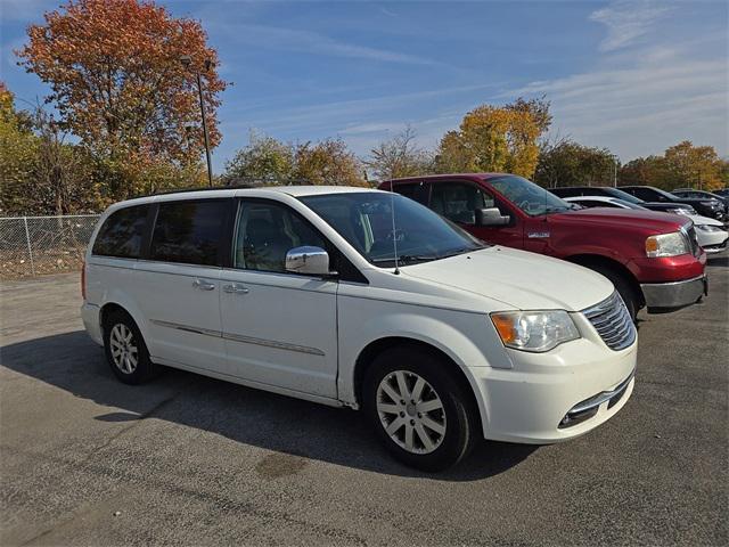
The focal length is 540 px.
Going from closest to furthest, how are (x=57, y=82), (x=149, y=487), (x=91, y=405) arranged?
(x=149, y=487), (x=91, y=405), (x=57, y=82)

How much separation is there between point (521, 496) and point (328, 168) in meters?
28.6

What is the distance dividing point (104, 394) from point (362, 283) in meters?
3.05

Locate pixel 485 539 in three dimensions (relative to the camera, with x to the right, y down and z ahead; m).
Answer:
(0.60, 1.31, 2.65)

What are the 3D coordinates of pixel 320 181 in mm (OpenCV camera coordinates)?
(-2458, -5139, 30141)

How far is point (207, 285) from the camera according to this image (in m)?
4.28

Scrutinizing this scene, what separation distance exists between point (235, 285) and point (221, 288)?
0.52 feet

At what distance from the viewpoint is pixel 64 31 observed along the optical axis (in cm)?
2080

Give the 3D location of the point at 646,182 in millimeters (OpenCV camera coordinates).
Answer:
(35189, -11303, 67125)

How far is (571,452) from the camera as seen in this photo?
137 inches

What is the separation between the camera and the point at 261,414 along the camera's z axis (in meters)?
4.33

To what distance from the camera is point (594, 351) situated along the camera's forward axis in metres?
3.11

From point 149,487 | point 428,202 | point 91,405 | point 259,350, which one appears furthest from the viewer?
point 428,202

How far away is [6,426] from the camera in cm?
441

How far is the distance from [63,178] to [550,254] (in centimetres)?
1735

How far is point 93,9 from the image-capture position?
2105 cm

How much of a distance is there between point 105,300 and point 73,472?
6.88ft

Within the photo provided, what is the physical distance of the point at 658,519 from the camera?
9.00 ft

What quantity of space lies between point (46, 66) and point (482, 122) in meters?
35.0

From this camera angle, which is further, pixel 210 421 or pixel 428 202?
pixel 428 202

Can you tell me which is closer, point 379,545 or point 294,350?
point 379,545

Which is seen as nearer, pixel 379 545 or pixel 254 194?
pixel 379 545

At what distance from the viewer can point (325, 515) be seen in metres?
2.92
